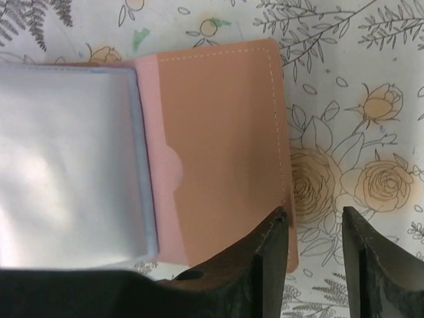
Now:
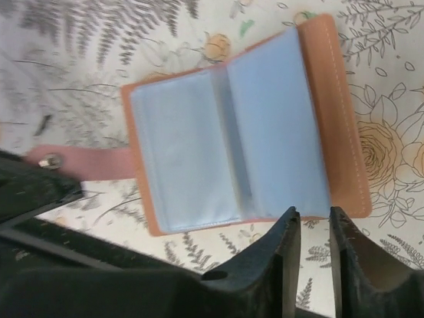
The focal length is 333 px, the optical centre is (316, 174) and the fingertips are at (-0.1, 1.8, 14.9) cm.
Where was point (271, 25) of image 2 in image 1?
[172, 35]
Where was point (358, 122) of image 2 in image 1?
[289, 149]
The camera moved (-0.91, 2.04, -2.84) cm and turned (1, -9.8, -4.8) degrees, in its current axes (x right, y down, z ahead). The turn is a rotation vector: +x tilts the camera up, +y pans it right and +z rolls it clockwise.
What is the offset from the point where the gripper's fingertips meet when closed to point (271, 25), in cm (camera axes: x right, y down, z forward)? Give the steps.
In image 1: (172, 35)
Lens distortion: small
With the camera's turn undone = (172, 35) rotated by (-1, 9.8, 4.8) degrees = (247, 40)
Disparity in x = 247 - 271 = -24 px
Pixels from centre = 247 - 316 = -69 px
Depth = (focal length * move right - pixels from centre * move ahead) / disparity = (333 * (-0.91) - (-69) * (-2.84)) / (-24) = (-303.03 - 195.96) / (-24) = -498.99 / (-24) = 20.8 cm
Right of the camera = (x - centre x) * depth / focal length = (271 - 316) * 20.8 / 333 = -2.8 cm
Down from the camera = (y - centre y) * depth / focal length = (25 - 174) * 20.8 / 333 = -9.3 cm
Offset = (right, down, depth) - fingertips = (-2.8, -9.3, 20.8) - (-0.1, 1.8, 14.9) = (-2.7, -11.1, 5.9) cm
Is that point where the fingertips would close? no
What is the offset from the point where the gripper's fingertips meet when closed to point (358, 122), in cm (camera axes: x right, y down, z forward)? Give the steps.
In image 1: (289, 149)
Lens distortion: small
With the camera's turn undone = (289, 149) rotated by (-1, 9.8, 4.8) degrees = (348, 155)
Disparity in y = 155 - 122 = 33 px
Pixels from centre = 155 - 174 = -19 px
Depth = (focal length * move down - pixels from centre * move ahead) / disparity = (333 * 2.04 - (-19) * (-2.84)) / 33 = (679.32 - 53.96) / 33 = 625.36 / 33 = 19.0 cm
Right of the camera = (x - centre x) * depth / focal length = (358 - 316) * 19.0 / 333 = 2.4 cm
Down from the camera = (y - centre y) * depth / focal length = (122 - 174) * 19.0 / 333 = -3.0 cm
Offset = (right, down, depth) - fingertips = (2.4, -3.0, 19.0) - (-0.1, 1.8, 14.9) = (2.5, -4.8, 4.1) cm
Is that point where the fingertips would close? no
